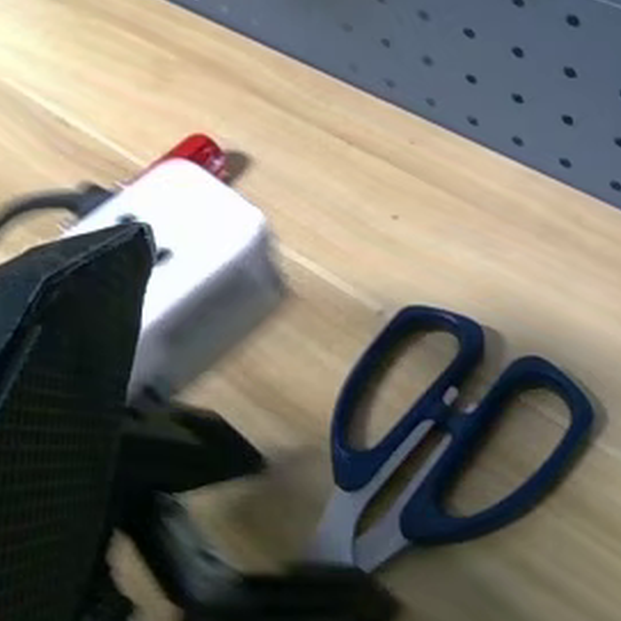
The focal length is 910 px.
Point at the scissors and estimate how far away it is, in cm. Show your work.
Location: (418, 521)
Opposite edges: (335, 409), (525, 514)
Apparent span = √((525 − 335)² + (514 − 409)²) = 217 px
Actual span ≈ 7.9 cm
Distance = focal length × actual span / apparent span = 910 × 7.9 / 217 = 33.1 cm
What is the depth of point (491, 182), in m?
0.42
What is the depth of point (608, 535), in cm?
30.1
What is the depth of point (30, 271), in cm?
8.1
